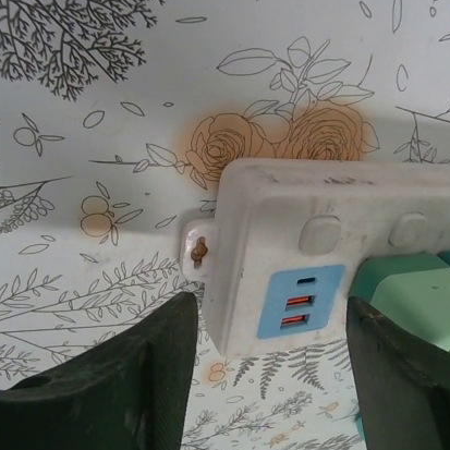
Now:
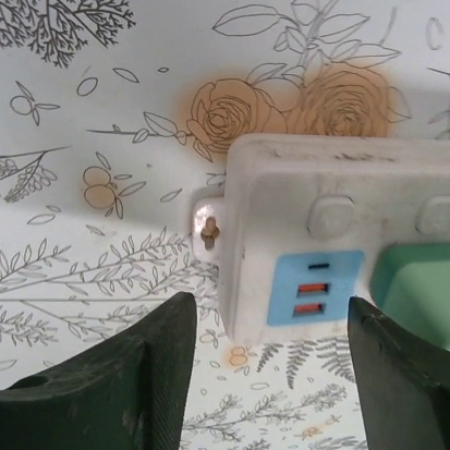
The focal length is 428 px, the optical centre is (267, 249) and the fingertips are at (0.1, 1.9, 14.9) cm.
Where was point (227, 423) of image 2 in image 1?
[201, 439]
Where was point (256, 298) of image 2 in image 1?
[250, 313]
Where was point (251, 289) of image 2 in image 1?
[246, 305]
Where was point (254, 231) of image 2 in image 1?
[253, 251]
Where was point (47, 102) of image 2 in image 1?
[52, 134]
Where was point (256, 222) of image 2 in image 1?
[255, 243]
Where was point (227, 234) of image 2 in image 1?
[219, 254]
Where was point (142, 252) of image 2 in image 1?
[133, 277]
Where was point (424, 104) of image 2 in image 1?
[391, 136]
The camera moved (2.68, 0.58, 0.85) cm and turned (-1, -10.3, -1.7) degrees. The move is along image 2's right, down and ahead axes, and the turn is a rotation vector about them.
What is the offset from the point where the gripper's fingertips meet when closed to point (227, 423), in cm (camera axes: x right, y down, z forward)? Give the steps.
Same point in image 1: (201, 439)
Lens distortion: small
Without the rotation = (201, 439) rotated by (1, 10.3, 1.7) degrees = (273, 427)
Shift in x = 273 - 227 = 46 px
Pixels from centre = 273 - 267 = 6 px
Depth = (focal length * move right - pixels from centre * move ahead) / shift = (428 * 2.68 - 6 * 0.85) / 46 = (1147.04 - 5.1) / 46 = 1141.94 / 46 = 24.8 cm
Right of the camera = (x - centre x) * depth / focal length = (227 - 267) * 24.8 / 428 = -2.3 cm
Down from the camera = (y - centre y) * depth / focal length = (423 - 249) * 24.8 / 428 = 10.1 cm
Offset = (right, down, depth) - fingertips = (-2.3, 10.1, 24.8) - (0.1, 1.9, 14.9) = (-2.4, 8.2, 9.9) cm
Between the fingers? no
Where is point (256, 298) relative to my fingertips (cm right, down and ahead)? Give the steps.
Same point in image 1: (250, 313)
Lens distortion: small
Without the rotation = (250, 313) rotated by (1, 10.3, 1.7) degrees = (325, 306)
Shift in x = 325 - 256 = 69 px
Pixels from centre = 325 - 267 = 58 px
Depth = (focal length * move right - pixels from centre * move ahead) / shift = (428 * 2.68 - 58 * 0.85) / 69 = (1147.04 - 49.3) / 69 = 1097.74 / 69 = 15.9 cm
Right of the camera = (x - centre x) * depth / focal length = (256 - 267) * 15.9 / 428 = -0.4 cm
Down from the camera = (y - centre y) * depth / focal length = (298 - 249) * 15.9 / 428 = 1.8 cm
Offset = (right, down, depth) - fingertips = (-0.4, 1.8, 15.9) - (0.1, 1.9, 14.9) = (-0.5, -0.1, 1.0) cm
Between the fingers? maybe
